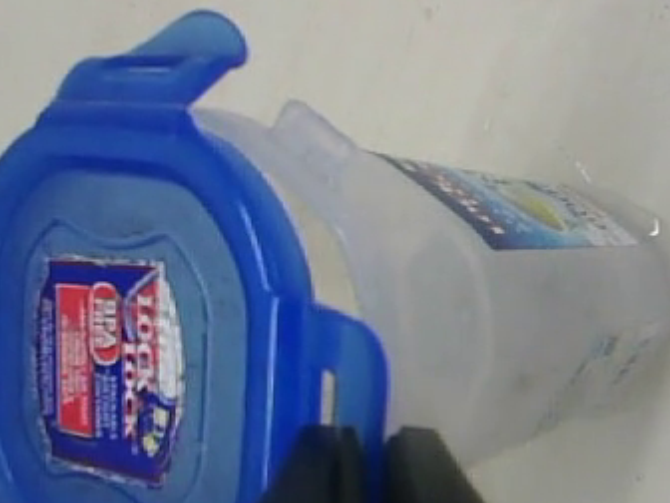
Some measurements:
> Check: the spot at pixel (429, 28) nearer than 10 cm to camera?
(A) No
(B) Yes
A
> For this image, determine the depth of the spot at pixel (246, 314).
(A) 13.3 cm
(B) 26.4 cm
A
> camera to the spot at pixel (589, 452) distance pls
(A) 14.4 cm
(B) 29.9 cm
(C) 61.8 cm
B
> What's the depth to the spot at pixel (419, 110)?
(A) 33.7 cm
(B) 17.2 cm
A
